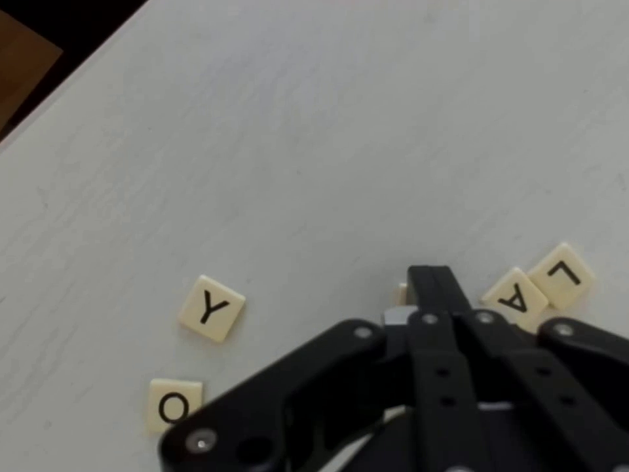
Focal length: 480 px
Operator: The spot at <445, 85> further away than the spot at <209, 447>?
Robot: yes
Operator: Any idea how far the spot at <445, 85> is from the spot at <209, 447>? I need it in mm.
Robot: 144
Operator: Along the viewing direction, how far away is the spot at <265, 137>? I need it in mm.
Robot: 176
Operator: what's the real distance the spot at <265, 137> to the spot at <37, 178>
I need it in mm.
Robot: 82
